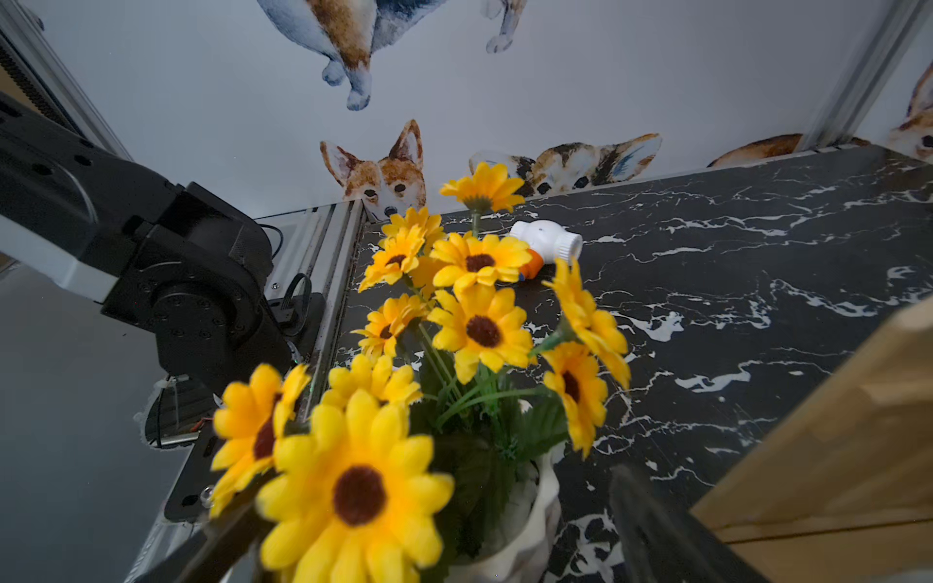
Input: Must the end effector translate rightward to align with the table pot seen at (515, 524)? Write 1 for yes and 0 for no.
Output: 1
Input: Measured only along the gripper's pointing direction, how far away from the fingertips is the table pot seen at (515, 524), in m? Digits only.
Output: 0.016
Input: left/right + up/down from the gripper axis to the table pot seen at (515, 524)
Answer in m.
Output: right by 0.024; down by 0.048
